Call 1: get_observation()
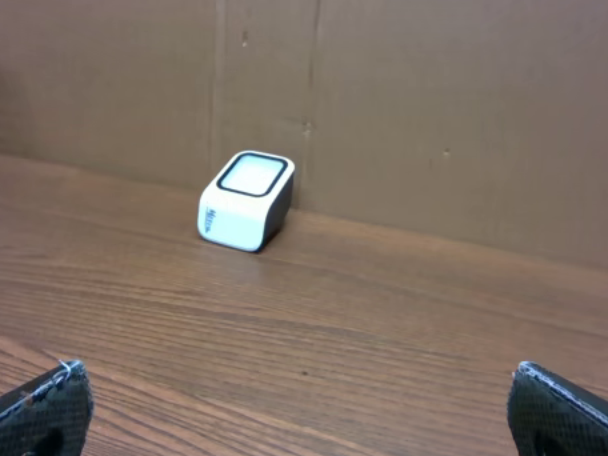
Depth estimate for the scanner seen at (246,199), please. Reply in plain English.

Around 51.6 cm.

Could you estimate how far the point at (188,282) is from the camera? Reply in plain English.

Somewhere near 45.6 cm.

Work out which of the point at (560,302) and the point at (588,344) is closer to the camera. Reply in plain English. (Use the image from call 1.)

The point at (588,344) is nearer.

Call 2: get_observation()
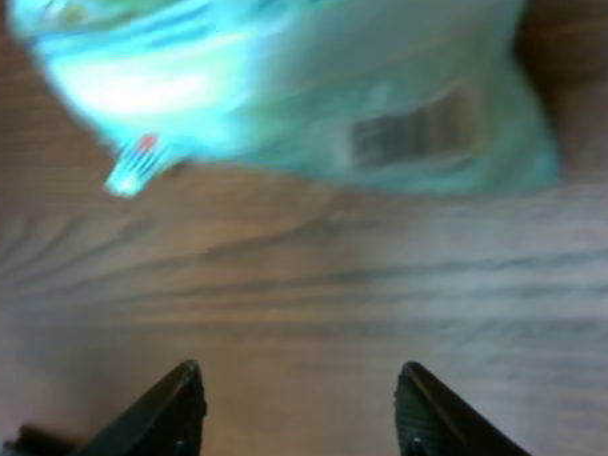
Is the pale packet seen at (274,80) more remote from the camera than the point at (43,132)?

no

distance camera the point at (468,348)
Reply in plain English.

That's 14.3 cm.

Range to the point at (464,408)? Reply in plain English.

Looks like 7.1 cm.

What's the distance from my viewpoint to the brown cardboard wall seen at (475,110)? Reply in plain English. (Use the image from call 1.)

It's roughly 55.1 cm from the lens.

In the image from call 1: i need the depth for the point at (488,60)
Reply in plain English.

Approximately 52.8 cm.

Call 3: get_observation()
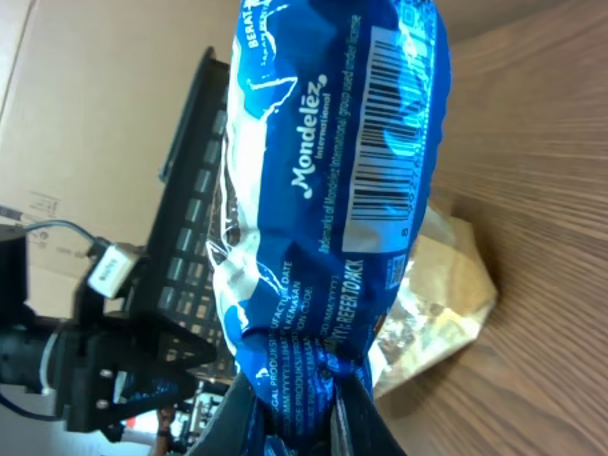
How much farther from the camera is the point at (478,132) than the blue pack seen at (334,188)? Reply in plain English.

by 31.3 cm

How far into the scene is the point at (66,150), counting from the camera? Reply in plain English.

Its depth is about 89.9 cm.

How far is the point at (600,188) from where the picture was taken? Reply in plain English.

About 24.1 cm.

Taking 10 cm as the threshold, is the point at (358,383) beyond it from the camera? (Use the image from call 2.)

yes

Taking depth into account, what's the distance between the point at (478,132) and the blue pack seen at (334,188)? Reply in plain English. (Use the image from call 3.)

35.6 cm

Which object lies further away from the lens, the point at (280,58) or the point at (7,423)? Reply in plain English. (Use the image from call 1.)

It would be the point at (280,58).

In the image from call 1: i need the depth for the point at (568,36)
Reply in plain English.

Somewhere near 49.8 cm.

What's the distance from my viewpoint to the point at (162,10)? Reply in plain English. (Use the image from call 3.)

That's 88.0 cm.

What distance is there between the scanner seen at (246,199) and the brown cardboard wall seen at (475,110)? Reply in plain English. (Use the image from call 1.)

Around 31.2 cm.

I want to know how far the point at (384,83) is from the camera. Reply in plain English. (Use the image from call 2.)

8.1 cm.

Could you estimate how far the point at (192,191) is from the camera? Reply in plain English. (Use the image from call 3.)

About 51.3 cm from the camera.

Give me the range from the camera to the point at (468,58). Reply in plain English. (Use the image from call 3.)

45.2 cm, roughly.

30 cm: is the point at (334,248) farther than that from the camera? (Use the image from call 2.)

no

